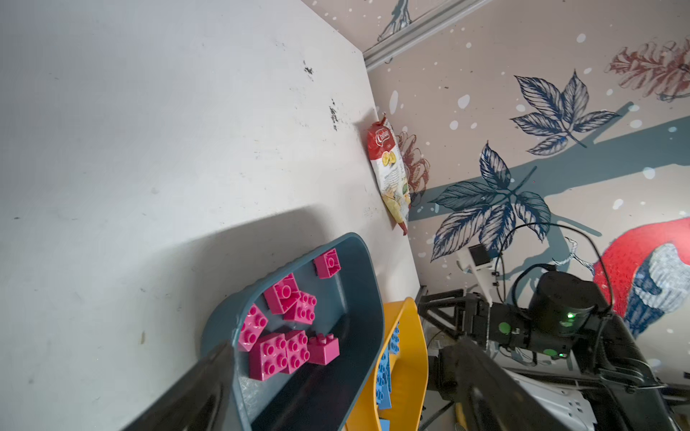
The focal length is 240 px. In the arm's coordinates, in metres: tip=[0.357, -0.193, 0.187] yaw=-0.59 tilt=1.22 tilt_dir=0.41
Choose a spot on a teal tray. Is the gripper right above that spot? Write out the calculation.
Teal tray: at (366, 284)
Where the gripper would land: (147, 344)
Offset right in the picture ≈ 0.251 m
Offset up in the picture ≈ 0.071 m
Picture right, in the arm's axes = (cos(yaw), sin(yaw)) = (cos(-0.59), sin(-0.59)) = (0.831, -0.556)
Picture up, in the arm's axes = (-sin(yaw), cos(yaw)) = (0.556, 0.831)
Move = offset right × picture right + offset up × picture up = 0.251 × (0.831, -0.556) + 0.071 × (0.556, 0.831) = (0.248, -0.081) m
New position = tip + move = (0.357, -0.193) + (0.248, -0.081) = (0.605, -0.274) m
Distance to move = √(0.248² + (-0.081)²) = 0.261 m
Lined up (within 0.02 m)? 0.261 ≥ 0.02, so no
